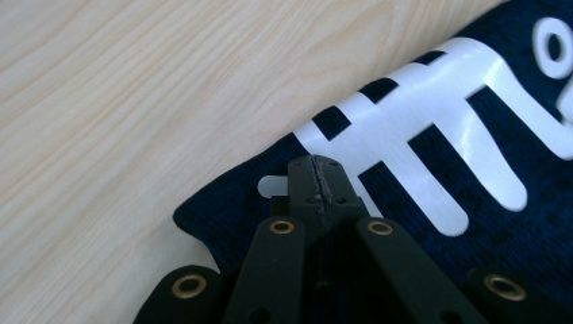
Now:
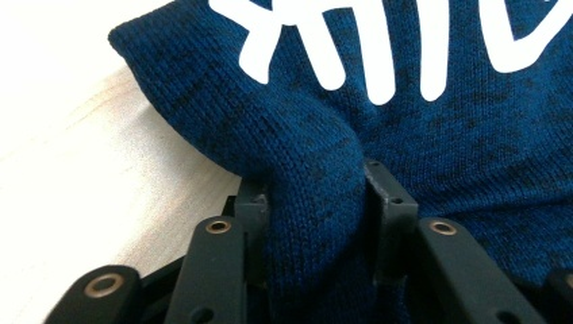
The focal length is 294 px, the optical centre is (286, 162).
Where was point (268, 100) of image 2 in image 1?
hidden
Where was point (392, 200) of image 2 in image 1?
on the gripper
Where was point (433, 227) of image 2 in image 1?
on the gripper
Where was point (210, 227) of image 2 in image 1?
on the gripper
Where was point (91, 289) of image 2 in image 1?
on the gripper
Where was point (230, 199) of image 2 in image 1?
on the gripper
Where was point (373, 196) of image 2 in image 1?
on the gripper
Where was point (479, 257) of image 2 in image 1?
on the gripper
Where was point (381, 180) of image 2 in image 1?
on the gripper
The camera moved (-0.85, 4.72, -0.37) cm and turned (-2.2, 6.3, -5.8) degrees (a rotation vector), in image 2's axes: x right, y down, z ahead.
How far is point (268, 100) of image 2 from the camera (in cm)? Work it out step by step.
Same point in image 1: hidden, so can't triangulate
Depth: about 8.5 cm
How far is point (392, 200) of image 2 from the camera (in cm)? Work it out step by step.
Same point in image 1: it moves with the camera, so can't triangulate
Depth: about 7.7 cm
